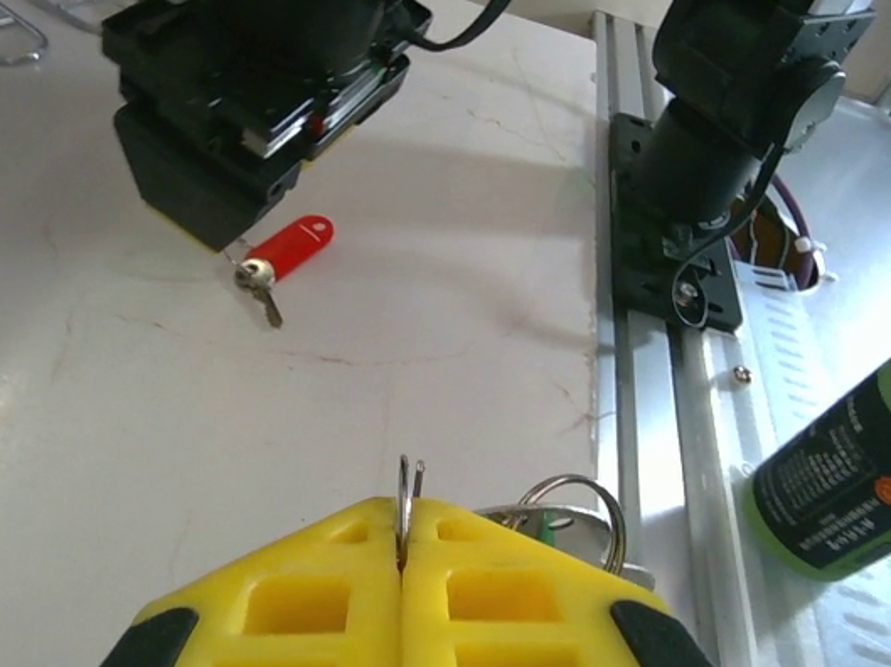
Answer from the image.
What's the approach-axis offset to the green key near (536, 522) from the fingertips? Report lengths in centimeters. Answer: 10.9 centimeters.
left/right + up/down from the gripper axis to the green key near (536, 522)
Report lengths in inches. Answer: Right: 1.9 inches, down: 4.2 inches.
